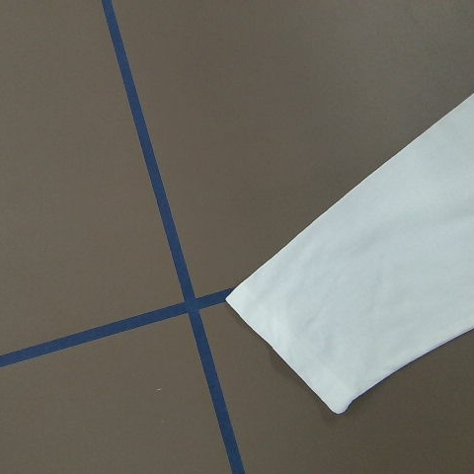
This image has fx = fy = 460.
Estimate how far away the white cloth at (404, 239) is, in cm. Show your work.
True size ≈ 14.8 cm
Edges: (360, 183), (473, 326)
Size in the image = √((473 - 360)² + (326 - 183)²) = 182 px
Depth = focal length · true size / size in the image = 460 · 14.8 / 182 = 37.4 cm
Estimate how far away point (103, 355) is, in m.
0.394
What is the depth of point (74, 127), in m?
0.444
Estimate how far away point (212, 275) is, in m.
0.401
